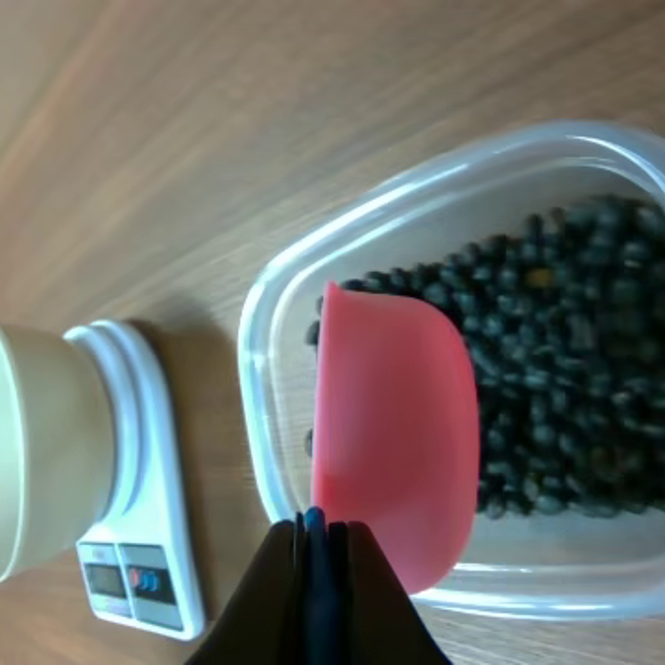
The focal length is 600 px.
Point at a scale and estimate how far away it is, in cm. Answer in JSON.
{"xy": [133, 547], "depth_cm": 40.7}
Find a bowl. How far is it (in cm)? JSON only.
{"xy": [560, 566], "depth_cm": 21.3}
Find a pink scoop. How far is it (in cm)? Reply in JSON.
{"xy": [396, 427], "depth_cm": 12.2}
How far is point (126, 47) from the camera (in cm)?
44.9
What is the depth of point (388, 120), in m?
0.269
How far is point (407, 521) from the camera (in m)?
0.119
